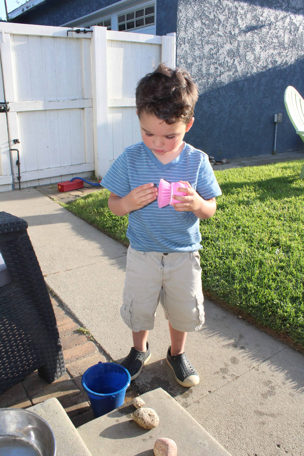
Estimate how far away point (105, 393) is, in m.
1.806
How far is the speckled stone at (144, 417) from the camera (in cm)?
156.2
